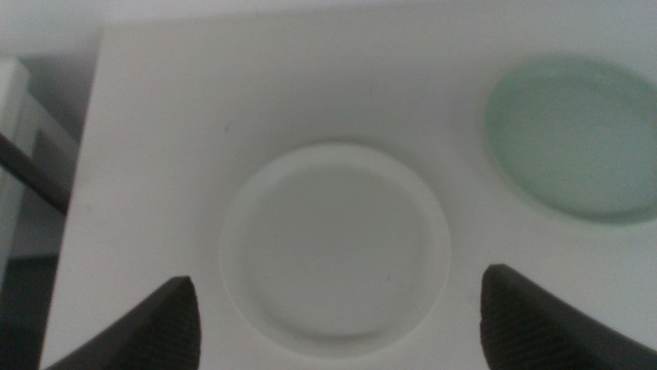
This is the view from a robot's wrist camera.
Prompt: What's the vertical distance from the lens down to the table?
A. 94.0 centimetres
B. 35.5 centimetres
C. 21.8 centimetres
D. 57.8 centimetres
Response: B.

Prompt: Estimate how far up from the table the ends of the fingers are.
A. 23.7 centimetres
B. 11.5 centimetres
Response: A.

